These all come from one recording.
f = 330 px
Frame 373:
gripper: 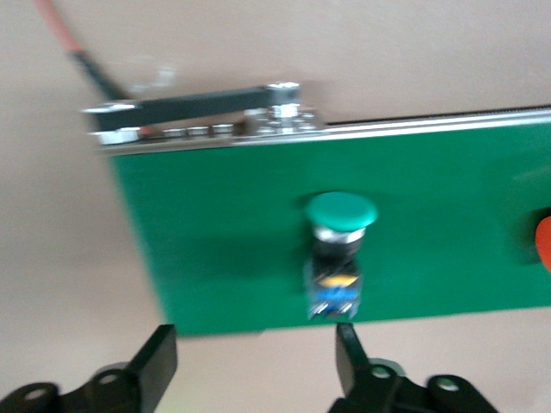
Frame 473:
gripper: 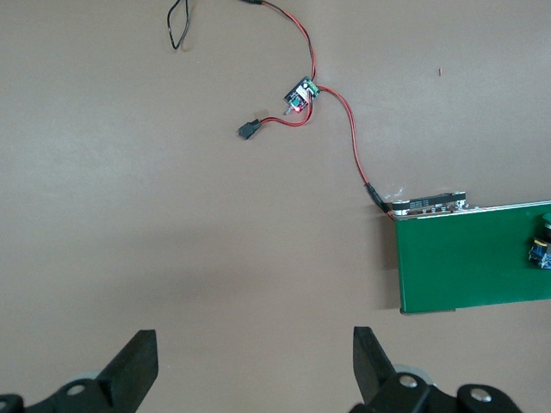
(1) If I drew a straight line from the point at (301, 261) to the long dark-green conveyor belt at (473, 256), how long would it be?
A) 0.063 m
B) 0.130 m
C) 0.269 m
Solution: C
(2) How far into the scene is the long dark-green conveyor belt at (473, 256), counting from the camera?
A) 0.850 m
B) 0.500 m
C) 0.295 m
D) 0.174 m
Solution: B
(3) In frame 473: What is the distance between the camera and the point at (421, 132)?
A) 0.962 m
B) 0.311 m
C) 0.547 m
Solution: C
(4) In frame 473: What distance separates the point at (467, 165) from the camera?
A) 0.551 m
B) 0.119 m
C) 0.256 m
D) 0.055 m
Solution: A
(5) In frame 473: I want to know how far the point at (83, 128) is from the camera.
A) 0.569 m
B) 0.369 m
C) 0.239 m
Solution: A
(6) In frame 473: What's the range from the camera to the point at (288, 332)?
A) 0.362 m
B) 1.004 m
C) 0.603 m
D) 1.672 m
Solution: C
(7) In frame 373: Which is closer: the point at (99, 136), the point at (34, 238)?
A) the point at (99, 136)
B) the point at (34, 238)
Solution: A
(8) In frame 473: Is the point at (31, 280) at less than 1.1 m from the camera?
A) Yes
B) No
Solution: A
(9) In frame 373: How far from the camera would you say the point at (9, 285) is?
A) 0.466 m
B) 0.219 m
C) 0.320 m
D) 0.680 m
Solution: C
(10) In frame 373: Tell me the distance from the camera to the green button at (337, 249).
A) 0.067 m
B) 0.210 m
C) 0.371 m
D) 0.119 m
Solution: B
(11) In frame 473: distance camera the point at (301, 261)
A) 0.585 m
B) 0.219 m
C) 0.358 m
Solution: A
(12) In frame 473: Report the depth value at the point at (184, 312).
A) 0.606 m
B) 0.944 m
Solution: A
